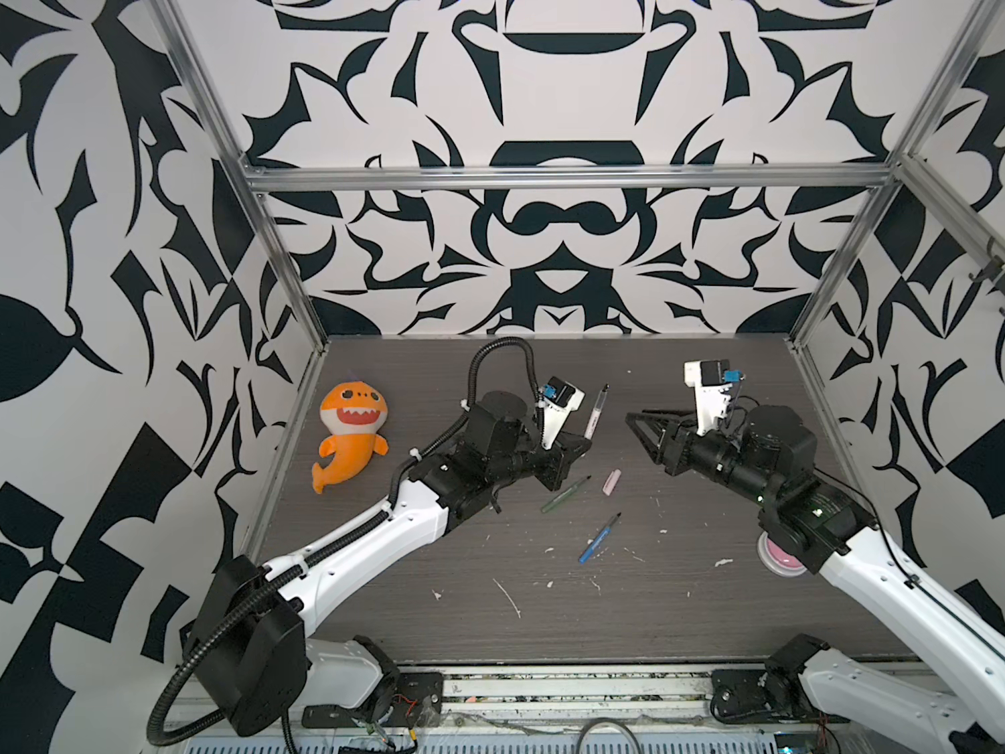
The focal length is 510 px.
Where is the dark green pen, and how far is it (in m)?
(554, 502), 0.958 m
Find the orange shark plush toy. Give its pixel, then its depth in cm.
(353, 414), 98.5 cm
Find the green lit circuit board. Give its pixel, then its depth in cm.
(795, 752), 71.7 cm
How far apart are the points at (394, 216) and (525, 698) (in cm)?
90.9
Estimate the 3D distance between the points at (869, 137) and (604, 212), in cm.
49.2
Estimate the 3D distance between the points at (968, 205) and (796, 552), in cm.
68.2
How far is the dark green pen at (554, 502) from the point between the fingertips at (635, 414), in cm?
32.7
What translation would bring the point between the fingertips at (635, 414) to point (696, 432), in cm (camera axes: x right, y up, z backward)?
5.8, -1.8, 8.4
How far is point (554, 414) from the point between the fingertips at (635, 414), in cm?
11.5
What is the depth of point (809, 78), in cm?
84.9
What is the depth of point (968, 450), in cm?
80.1
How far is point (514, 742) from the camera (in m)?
0.718
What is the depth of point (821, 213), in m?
1.052
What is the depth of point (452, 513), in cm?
56.8
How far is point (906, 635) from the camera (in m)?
0.466
